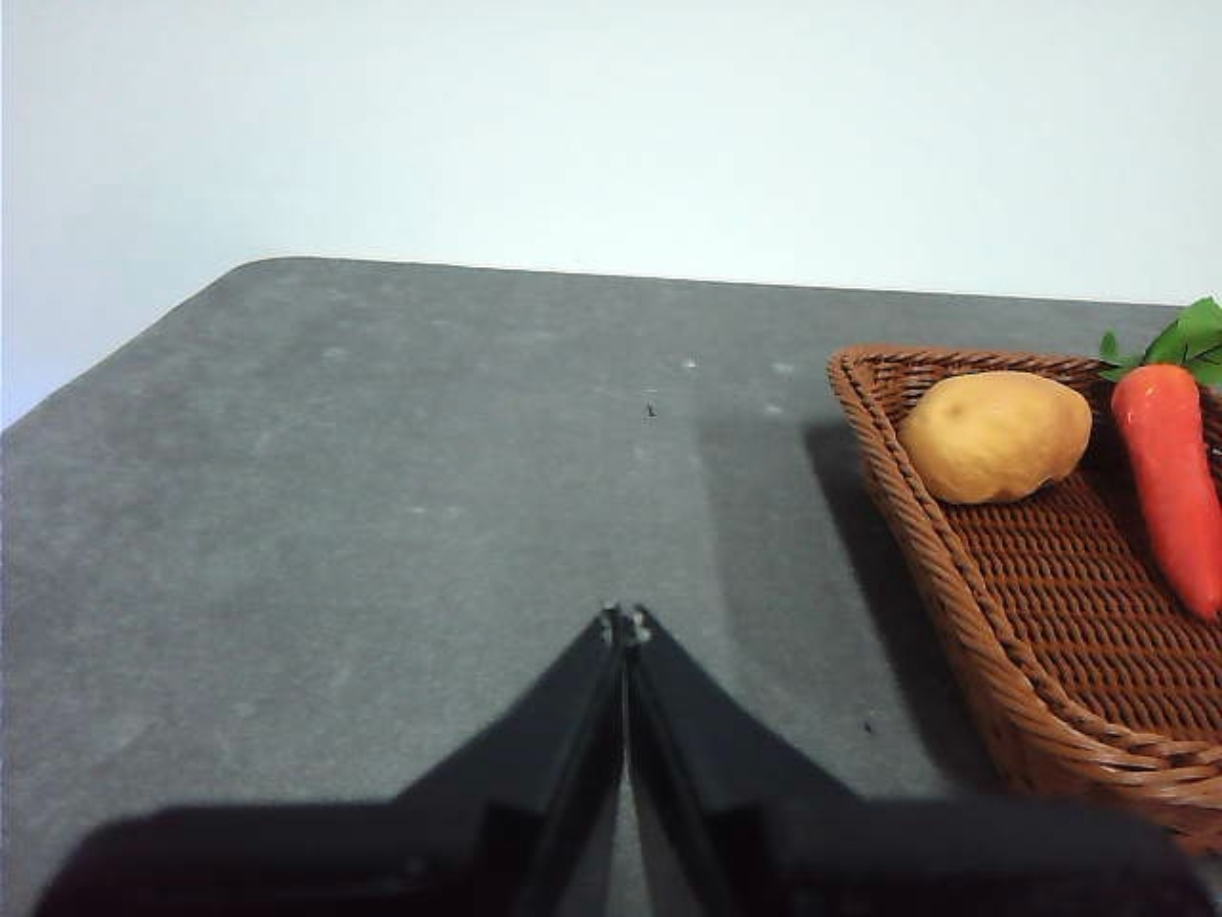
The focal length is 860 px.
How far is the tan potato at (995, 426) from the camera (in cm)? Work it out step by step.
True size: about 6.2 cm
Opposite edges: (992, 373), (1000, 501)
Size in the image = sqrt((1000 - 992)^2 + (501 - 373)^2) = 128 px
Depth = focal length * true size / size in the image = 860 * 6.2 / 128 = 41.7 cm
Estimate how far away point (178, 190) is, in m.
0.718
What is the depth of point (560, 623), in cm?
34.8
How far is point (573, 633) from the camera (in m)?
0.343
